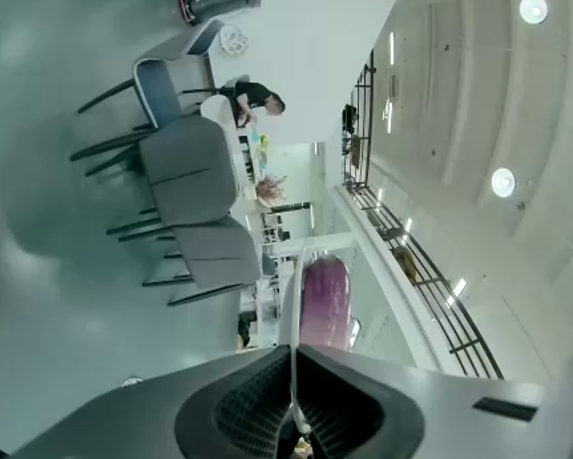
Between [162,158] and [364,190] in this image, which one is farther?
[364,190]

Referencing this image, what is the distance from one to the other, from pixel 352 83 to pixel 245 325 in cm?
483.6

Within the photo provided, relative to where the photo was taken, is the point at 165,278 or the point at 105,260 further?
the point at 165,278

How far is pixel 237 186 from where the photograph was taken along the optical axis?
0.760m

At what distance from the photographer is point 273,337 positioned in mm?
3027

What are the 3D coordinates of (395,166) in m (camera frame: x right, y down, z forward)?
(4.326, -2.564, 7.376)

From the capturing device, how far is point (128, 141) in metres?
0.745

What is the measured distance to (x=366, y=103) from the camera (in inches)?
204.29

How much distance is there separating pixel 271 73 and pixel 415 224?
21.048ft

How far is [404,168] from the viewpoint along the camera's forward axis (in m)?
6.913

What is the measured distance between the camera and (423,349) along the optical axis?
2.264 metres

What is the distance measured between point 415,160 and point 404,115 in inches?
70.61

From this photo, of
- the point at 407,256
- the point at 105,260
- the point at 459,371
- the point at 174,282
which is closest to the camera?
the point at 105,260

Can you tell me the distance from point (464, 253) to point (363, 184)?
12.417 feet

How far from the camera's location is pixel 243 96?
7.167ft

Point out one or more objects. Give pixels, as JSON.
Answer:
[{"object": "plate", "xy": [290, 310]}, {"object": "eggplant", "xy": [327, 302]}]

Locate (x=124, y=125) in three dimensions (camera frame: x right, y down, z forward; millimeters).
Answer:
(-1149, -765, 1143)

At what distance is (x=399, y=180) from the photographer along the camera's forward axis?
23.705 feet
